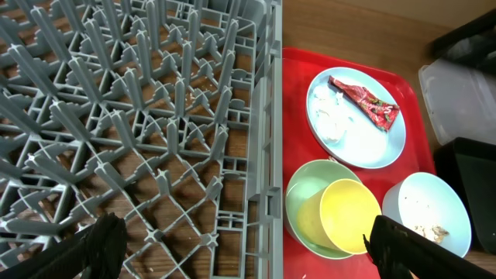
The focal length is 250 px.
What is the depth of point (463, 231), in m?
0.348
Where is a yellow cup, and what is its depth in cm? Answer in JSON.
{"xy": [338, 212], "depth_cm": 32.1}
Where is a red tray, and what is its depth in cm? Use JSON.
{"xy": [304, 63], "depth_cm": 45.2}
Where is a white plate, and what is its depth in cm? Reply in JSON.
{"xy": [369, 147], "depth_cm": 41.1}
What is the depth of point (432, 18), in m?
0.607
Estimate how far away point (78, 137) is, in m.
0.283
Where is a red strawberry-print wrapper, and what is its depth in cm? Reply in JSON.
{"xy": [381, 111], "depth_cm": 43.4}
